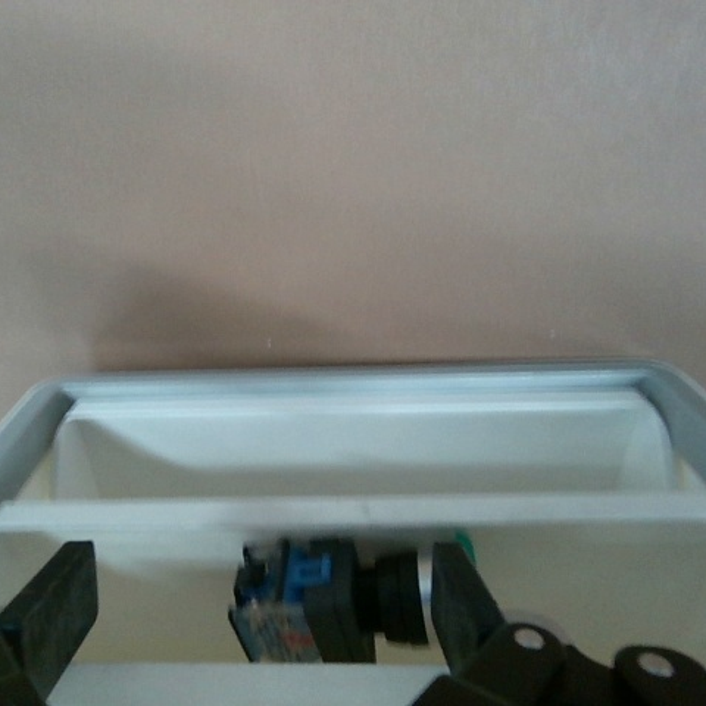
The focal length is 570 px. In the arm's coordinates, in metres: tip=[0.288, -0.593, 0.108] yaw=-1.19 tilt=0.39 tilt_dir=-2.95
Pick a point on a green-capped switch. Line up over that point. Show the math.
Green-capped switch: pixel (333, 600)
Going straight down, the gripper lands at: (264, 574)
Error right in the image ≈ 0.020 m
Error up in the image ≈ -0.014 m
Image right, in the arm's axes = (cos(yaw), sin(yaw)) = (cos(-1.19), sin(-1.19)) = (0.372, -0.928)
Image up, in the arm's axes = (-sin(yaw), cos(yaw)) = (0.928, 0.372)
Move = error right × image right + error up × image up = 0.020 × (0.372, -0.928) + (-0.014) × (0.928, 0.372) = (-0.006, -0.024) m
Target = tip + move = (0.288, -0.593) + (-0.006, -0.024) = (0.282, -0.617) m
Distance to move = √((-0.006)² + (-0.024)²) = 0.025 m
Already lined up (within 0.02 m)? 0.025 ≥ 0.02, so no
